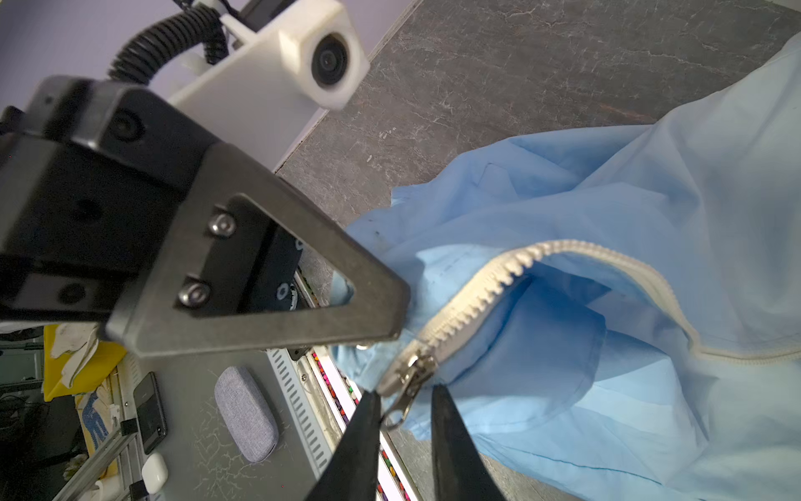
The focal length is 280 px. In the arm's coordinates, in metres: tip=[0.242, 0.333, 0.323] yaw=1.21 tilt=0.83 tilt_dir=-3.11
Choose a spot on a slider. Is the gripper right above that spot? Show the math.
Slider: at (411, 368)
Going straight down, the gripper lands at: (402, 402)
Gap right in the picture ≈ 0.009 m
Gap up in the picture ≈ 0.012 m
Picture right, in the arm's axes = (cos(yaw), sin(yaw)) = (cos(1.21), sin(1.21)) = (0.353, 0.936)
Picture up, in the arm's axes = (-sin(yaw), cos(yaw)) = (-0.936, 0.353)
Move = gap right × picture right + gap up × picture up = 0.009 × (0.353, 0.936) + 0.012 × (-0.936, 0.353) = (-0.008, 0.013) m
Goal = tip + move = (0.242, 0.333) + (-0.008, 0.013) = (0.234, 0.346) m
Distance to move = √((-0.008)² + 0.013²) = 0.015 m
Lined up (within 0.02 m)? 0.015 < 0.02, so yes
